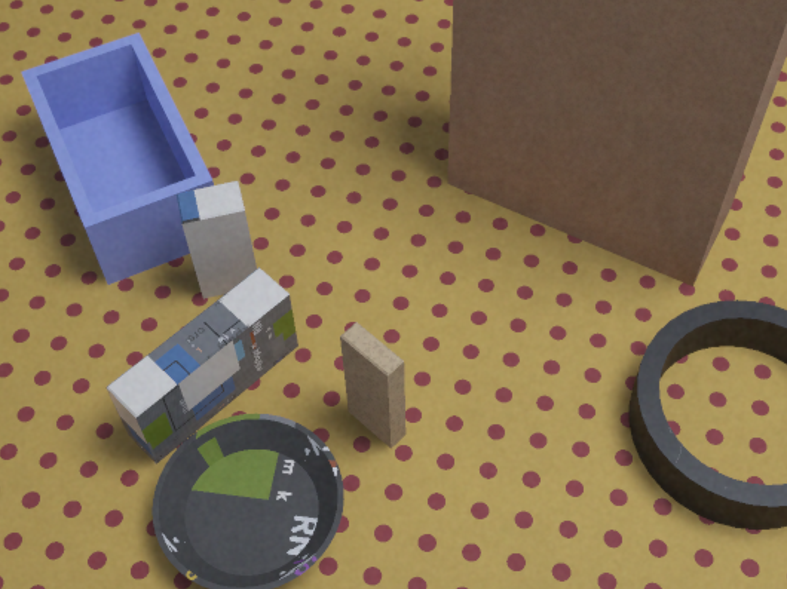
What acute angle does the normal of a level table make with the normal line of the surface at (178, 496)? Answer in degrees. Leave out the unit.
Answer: 52
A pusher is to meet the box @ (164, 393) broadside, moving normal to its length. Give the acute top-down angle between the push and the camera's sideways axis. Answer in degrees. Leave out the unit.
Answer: 47
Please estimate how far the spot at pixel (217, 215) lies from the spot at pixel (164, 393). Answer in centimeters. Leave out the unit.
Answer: 7.8
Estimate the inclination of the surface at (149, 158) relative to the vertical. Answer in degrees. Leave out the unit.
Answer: 90
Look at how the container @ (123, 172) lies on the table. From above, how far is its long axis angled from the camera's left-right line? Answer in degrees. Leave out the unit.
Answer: 64
